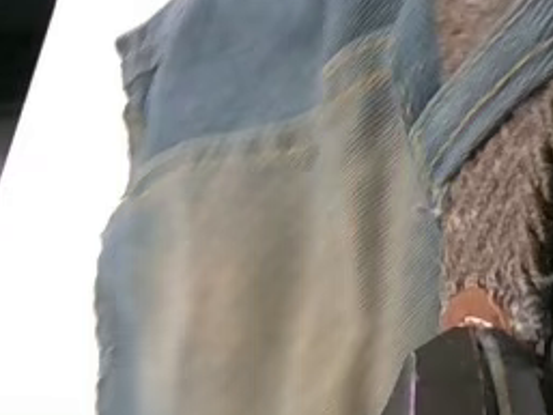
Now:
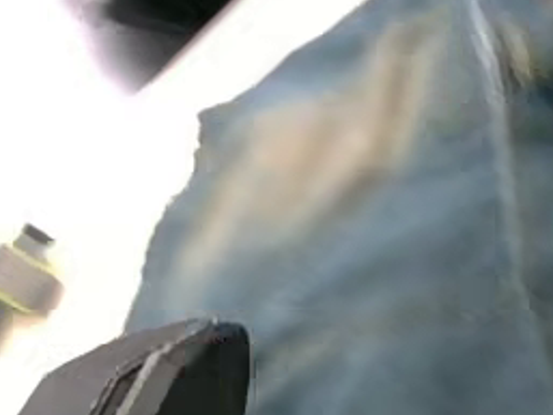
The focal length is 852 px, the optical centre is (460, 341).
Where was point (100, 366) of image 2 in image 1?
on the gripper
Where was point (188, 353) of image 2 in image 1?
on the gripper
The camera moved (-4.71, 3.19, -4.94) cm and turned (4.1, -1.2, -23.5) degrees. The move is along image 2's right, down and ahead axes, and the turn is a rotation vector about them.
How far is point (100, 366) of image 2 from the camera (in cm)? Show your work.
Same point in image 1: it moves with the camera, so can't triangulate
Estimated depth ≈ 8.0 cm
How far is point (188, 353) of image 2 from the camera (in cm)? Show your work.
Same point in image 1: it moves with the camera, so can't triangulate
Estimated depth ≈ 8.3 cm
